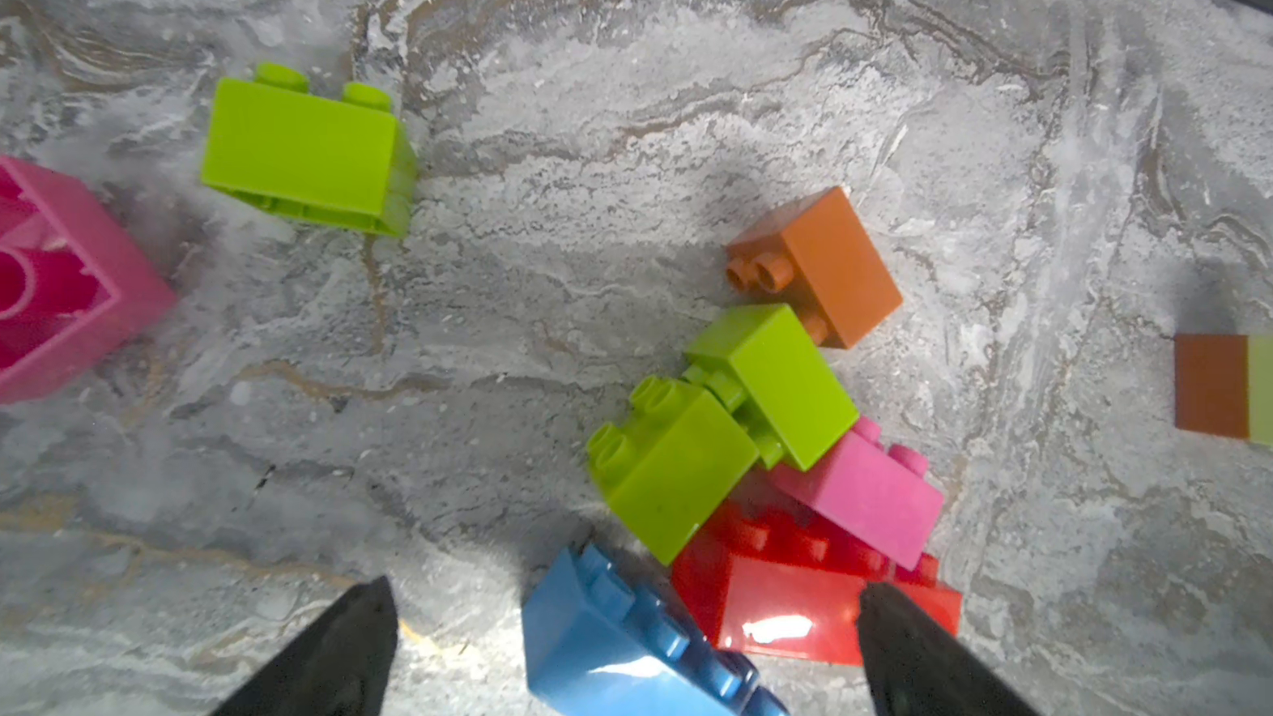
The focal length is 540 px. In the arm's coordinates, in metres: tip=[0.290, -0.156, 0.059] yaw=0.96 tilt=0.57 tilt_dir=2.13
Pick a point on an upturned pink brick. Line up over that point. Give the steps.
Upturned pink brick: pixel (5, 278)
Where the gripper would land: (578, 522)
Offset right in the image ≈ -0.114 m
Offset up in the image ≈ 0.056 m
Image right, in the arm's axes = (cos(yaw), sin(yaw)) = (cos(0.96), sin(0.96)) = (0.574, 0.819)
Image up, in the arm's axes = (-sin(yaw), cos(yaw)) = (-0.819, 0.574)
Move = offset right * image right + offset up * image up = -0.114 * (0.574, 0.819) + 0.056 * (-0.819, 0.574) = (-0.111, -0.061) m
New position = tip + move = (0.290, -0.156) + (-0.111, -0.061) = (0.179, -0.217) m
Distance to move = sqrt((-0.111)^2 + (-0.061)^2) = 0.127 m
Lined up before the move (within 0.02 m)? 0.127 >= 0.02, so no
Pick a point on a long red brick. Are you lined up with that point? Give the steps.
Long red brick: pixel (778, 611)
Where the gripper would land: (578, 522)
Offset right in the image ≈ 0.041 m
Offset up in the image ≈ -0.012 m
Image right, in the arm's axes = (cos(yaw), sin(yaw)) = (cos(0.96), sin(0.96)) = (0.574, 0.819)
Image up, in the arm's axes = (-sin(yaw), cos(yaw)) = (-0.819, 0.574)
Move = offset right * image right + offset up * image up = 0.041 * (0.574, 0.819) + (-0.012) * (-0.819, 0.574) = (0.033, 0.027) m
New position = tip + move = (0.290, -0.156) + (0.033, 0.027) = (0.323, -0.129) m
Distance to move = sqrt(0.033^2 + 0.027^2) = 0.043 m
Lined up (within 0.02 m)? 0.043 >= 0.02, so no
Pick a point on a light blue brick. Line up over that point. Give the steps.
Light blue brick: pixel (650, 684)
Where the gripper would land: (578, 522)
Offset right in the image ≈ 0.010 m
Offset up in the image ≈ -0.023 m
Image right, in the arm's axes = (cos(yaw), sin(yaw)) = (cos(0.96), sin(0.96)) = (0.574, 0.819)
Image up, in the arm's axes = (-sin(yaw), cos(yaw)) = (-0.819, 0.574)
Move = offset right * image right + offset up * image up = 0.010 * (0.574, 0.819) + (-0.023) * (-0.819, 0.574) = (0.025, -0.005) m
New position = tip + move = (0.290, -0.156) + (0.025, -0.005) = (0.315, -0.161) m
Distance to move = sqrt(0.025^2 + (-0.005)^2) = 0.025 m
Lined up before the move (within 0.02 m)? 0.025 >= 0.02, so no
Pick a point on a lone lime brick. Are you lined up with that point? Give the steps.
Lone lime brick: pixel (306, 154)
Where the gripper would land: (578, 522)
Offset right in the image ≈ -0.057 m
Offset up in the image ≈ 0.078 m
Image right, in the arm's axes = (cos(yaw), sin(yaw)) = (cos(0.96), sin(0.96)) = (0.574, 0.819)
Image up, in the arm's axes = (-sin(yaw), cos(yaw)) = (-0.819, 0.574)
Move = offset right * image right + offset up * image up = -0.057 * (0.574, 0.819) + 0.078 * (-0.819, 0.574) = (-0.097, -0.002) m
New position = tip + move = (0.290, -0.156) + (-0.097, -0.002) = (0.193, -0.158) m
Distance to move = sqrt((-0.097)^2 + (-0.002)^2) = 0.097 m
Lined up (within 0.02 m)? 0.097 >= 0.02, so no
